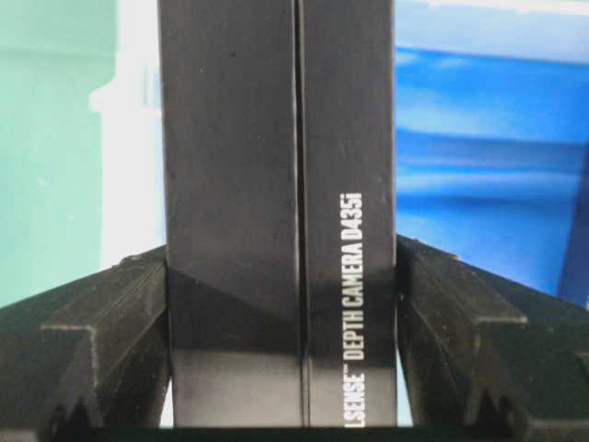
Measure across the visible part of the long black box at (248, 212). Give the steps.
Actual size ≈ 2.7 cm
Opposite edges: (167, 214), (296, 212)
Size in pixels = √((296 − 167)² + (214 − 212)²) = 129 px
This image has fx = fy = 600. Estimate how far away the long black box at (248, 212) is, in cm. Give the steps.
Depth = focal length × actual size ÷ size in pixels = 600 × 2.7 ÷ 129 = 12.6 cm
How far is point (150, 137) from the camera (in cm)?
23.9
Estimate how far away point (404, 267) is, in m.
0.130
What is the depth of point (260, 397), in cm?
13.4
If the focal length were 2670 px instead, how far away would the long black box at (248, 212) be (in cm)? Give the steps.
Depth = focal length × actual size ÷ size in pixels = 2670 × 2.7 ÷ 129 = 55.9 cm
